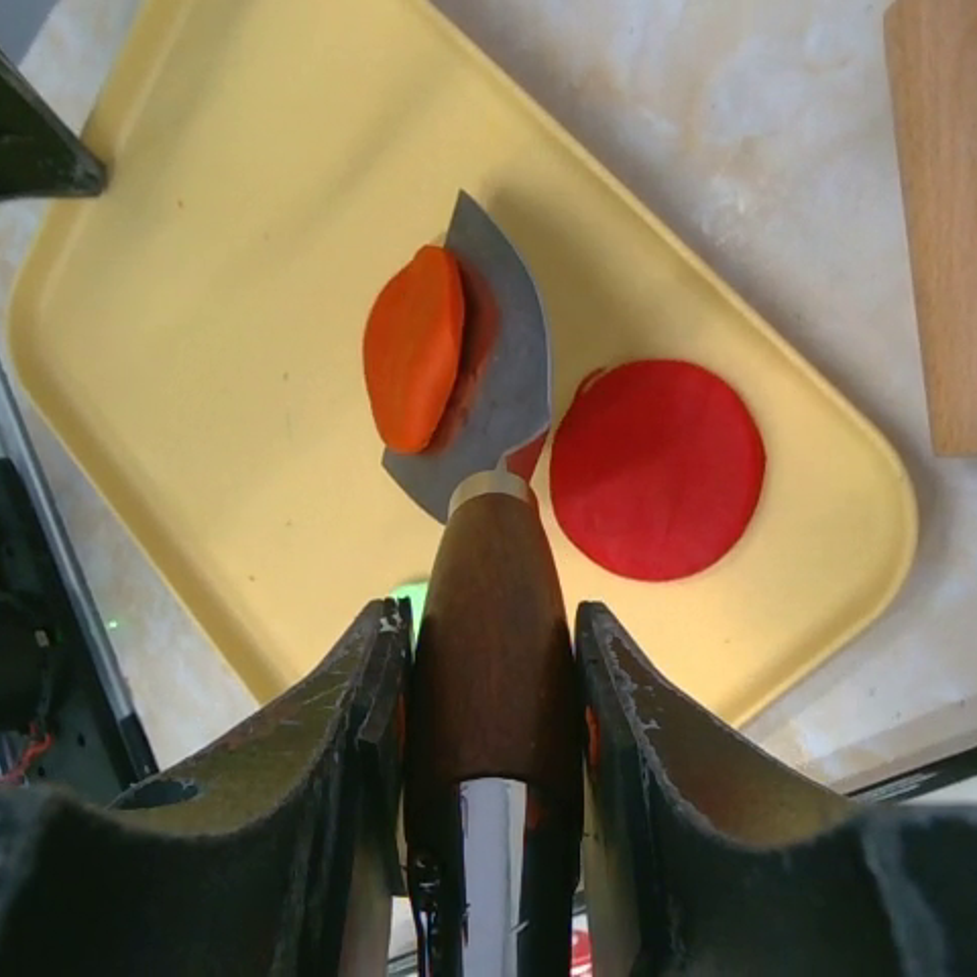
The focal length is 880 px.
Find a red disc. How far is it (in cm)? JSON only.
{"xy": [660, 446], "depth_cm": 25.2}
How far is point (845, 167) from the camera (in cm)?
22.7
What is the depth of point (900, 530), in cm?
22.3
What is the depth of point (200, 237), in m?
0.338
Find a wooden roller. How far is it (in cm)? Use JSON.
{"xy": [959, 41], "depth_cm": 18.9}
